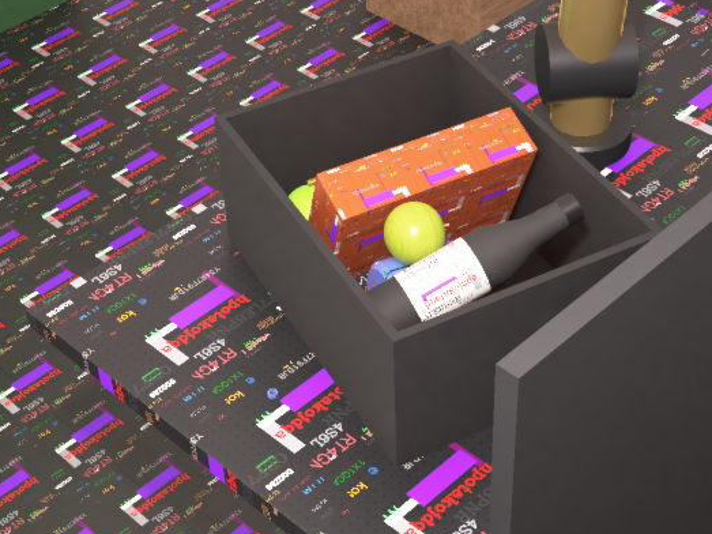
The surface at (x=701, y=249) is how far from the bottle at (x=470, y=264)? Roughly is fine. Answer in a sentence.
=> Between the bottle at (x=470, y=264) and the surface at (x=701, y=249), the distance is 0.3 m.
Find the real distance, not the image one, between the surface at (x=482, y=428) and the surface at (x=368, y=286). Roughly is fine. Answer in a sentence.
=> The surface at (x=482, y=428) and the surface at (x=368, y=286) sit about 0.2 m from each other.
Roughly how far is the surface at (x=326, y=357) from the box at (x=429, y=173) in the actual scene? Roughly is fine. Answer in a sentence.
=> Measured in 3D, the distance from the surface at (x=326, y=357) to the box at (x=429, y=173) is 0.2 m.
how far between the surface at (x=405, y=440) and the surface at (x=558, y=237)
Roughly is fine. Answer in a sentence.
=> A string stretched from the surface at (x=405, y=440) to the surface at (x=558, y=237) would measure 0.3 m.
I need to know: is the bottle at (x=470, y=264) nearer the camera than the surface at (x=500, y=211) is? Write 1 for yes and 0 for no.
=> 1
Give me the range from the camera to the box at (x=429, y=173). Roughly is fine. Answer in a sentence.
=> The distance from the camera to the box at (x=429, y=173) comes out to 1.5 m.
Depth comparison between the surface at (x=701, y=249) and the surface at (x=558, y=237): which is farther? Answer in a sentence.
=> When the surface at (x=701, y=249) and the surface at (x=558, y=237) are compared by camera distance, the farther is the surface at (x=558, y=237).
